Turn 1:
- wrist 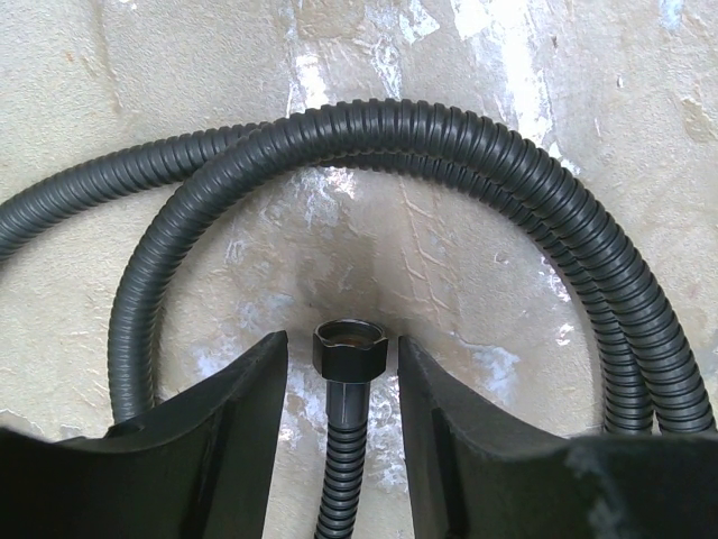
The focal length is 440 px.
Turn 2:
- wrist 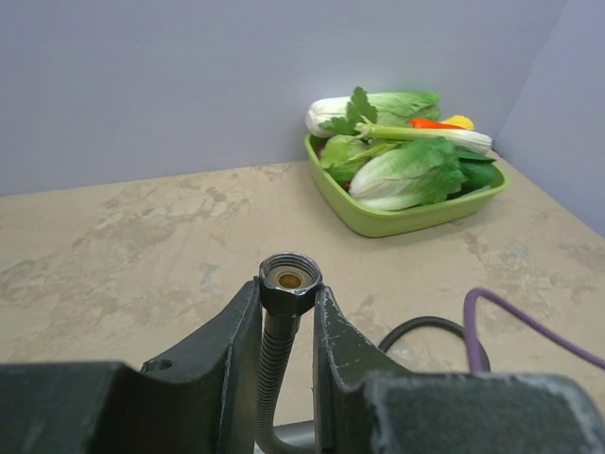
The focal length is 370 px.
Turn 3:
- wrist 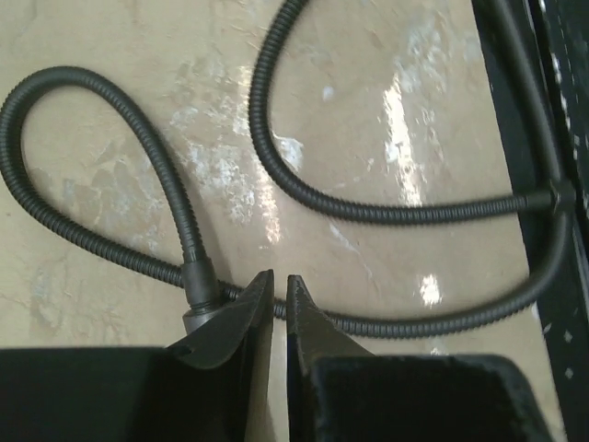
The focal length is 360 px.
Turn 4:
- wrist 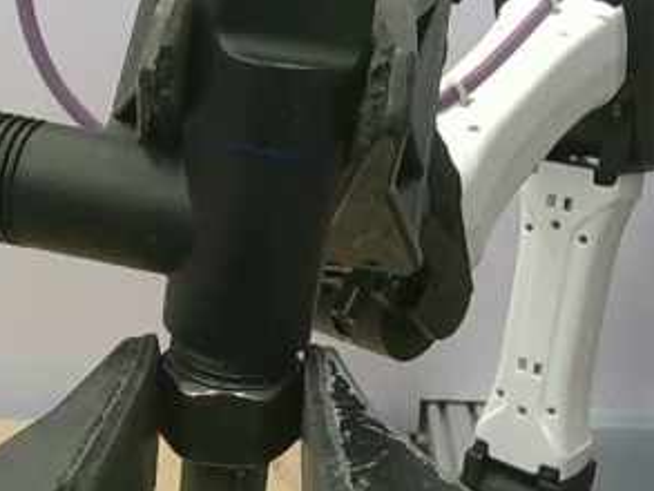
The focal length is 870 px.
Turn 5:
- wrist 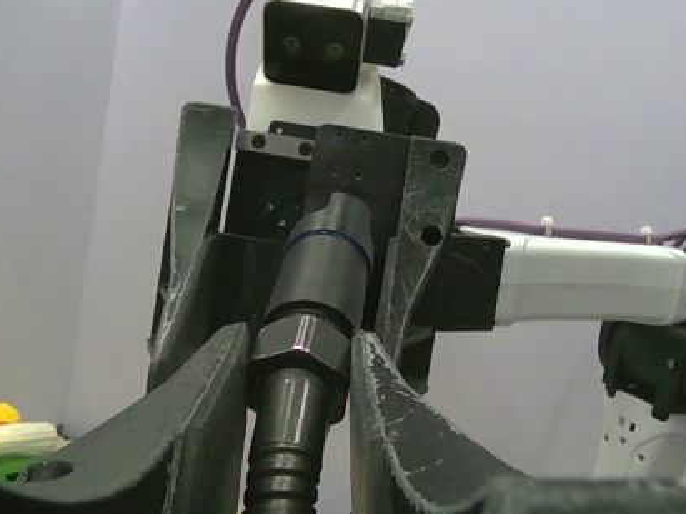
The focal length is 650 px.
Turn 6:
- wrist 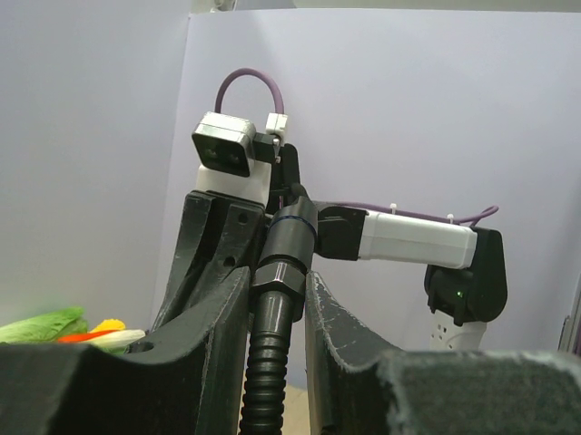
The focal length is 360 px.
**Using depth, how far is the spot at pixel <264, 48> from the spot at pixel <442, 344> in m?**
0.792

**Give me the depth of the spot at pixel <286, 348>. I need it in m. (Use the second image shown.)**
0.147

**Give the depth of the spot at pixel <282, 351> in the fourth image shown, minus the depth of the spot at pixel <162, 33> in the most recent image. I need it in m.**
-0.776

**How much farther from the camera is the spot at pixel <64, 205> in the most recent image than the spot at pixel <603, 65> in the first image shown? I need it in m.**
0.605

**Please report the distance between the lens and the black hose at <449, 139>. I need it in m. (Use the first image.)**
0.110

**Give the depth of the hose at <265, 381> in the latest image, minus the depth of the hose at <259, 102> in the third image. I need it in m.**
-0.137

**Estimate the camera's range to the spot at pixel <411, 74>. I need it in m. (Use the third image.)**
0.245

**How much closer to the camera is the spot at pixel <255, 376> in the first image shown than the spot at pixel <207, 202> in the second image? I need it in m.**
0.558

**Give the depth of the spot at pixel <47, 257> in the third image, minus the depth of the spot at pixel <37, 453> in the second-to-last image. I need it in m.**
-0.453

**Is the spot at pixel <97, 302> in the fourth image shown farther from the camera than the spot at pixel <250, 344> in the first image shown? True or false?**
True

